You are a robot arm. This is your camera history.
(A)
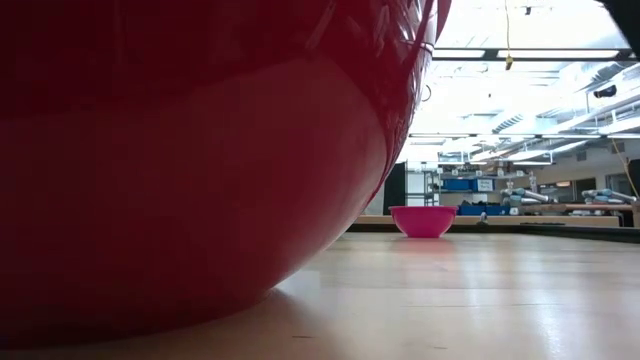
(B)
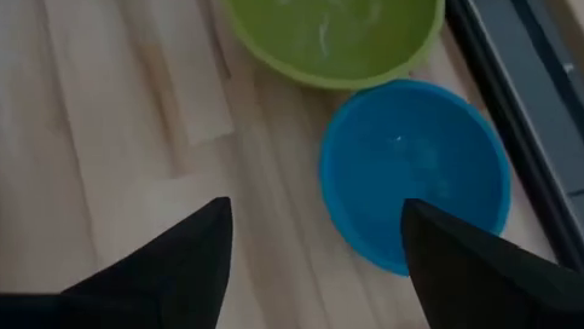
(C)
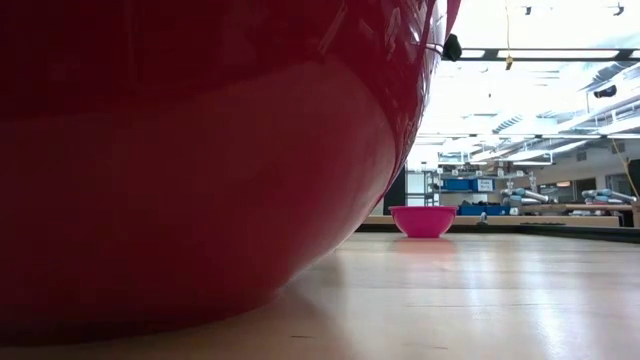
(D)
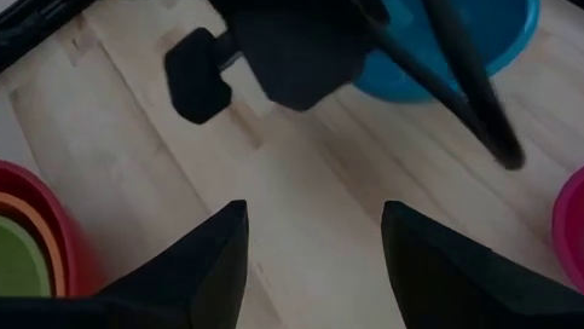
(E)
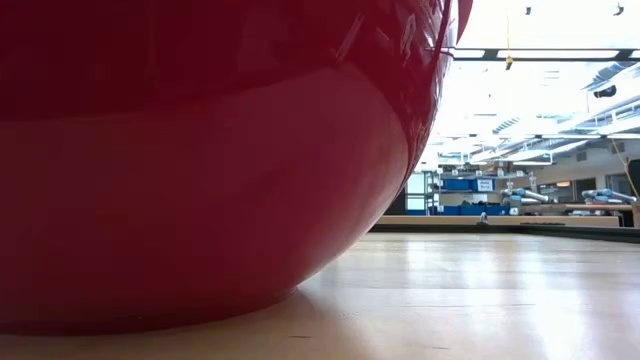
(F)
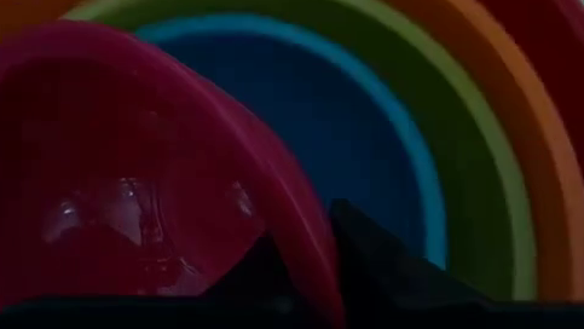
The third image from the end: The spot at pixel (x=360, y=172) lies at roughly 36 centimeters from the camera.
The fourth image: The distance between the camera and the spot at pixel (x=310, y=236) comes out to 35 centimeters.
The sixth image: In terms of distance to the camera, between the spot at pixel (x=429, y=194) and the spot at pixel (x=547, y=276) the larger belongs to the spot at pixel (x=429, y=194).
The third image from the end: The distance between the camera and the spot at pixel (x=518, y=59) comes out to 36 centimeters.
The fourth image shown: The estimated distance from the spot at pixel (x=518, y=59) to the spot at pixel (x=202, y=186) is 32 centimeters.
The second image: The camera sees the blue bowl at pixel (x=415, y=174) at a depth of 35 centimeters.
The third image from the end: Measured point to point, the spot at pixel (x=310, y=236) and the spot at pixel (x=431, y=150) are 13 centimeters apart.
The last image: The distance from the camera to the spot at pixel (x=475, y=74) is 13 centimeters.
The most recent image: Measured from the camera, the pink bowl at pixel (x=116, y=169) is 13 centimeters away.
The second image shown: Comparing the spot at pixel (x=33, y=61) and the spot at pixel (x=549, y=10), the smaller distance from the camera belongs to the spot at pixel (x=33, y=61).
